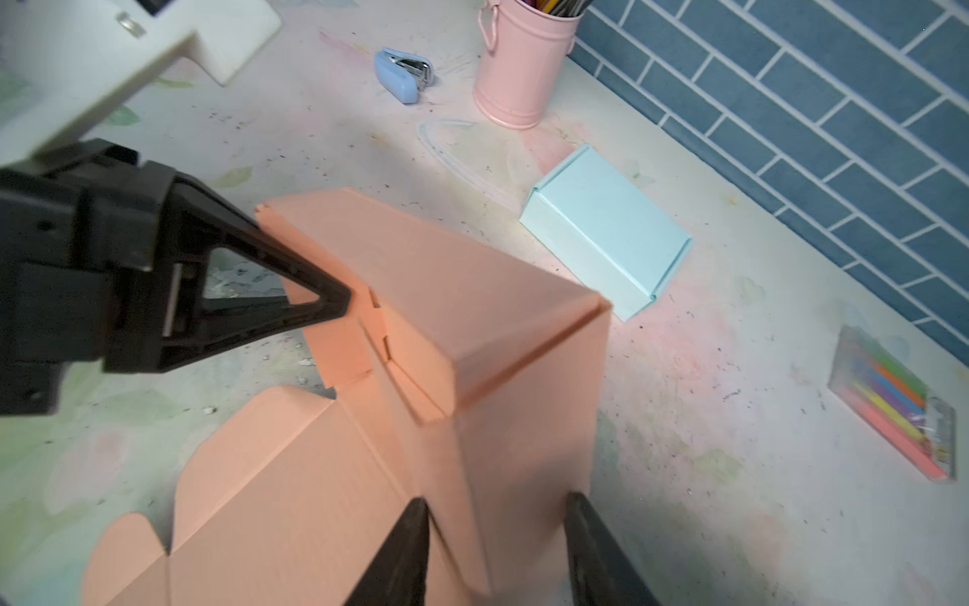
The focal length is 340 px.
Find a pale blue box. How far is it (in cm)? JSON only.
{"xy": [597, 221], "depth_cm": 33.6}
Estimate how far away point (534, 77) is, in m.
0.368
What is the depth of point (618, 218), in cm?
34.5
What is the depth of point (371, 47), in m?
0.412
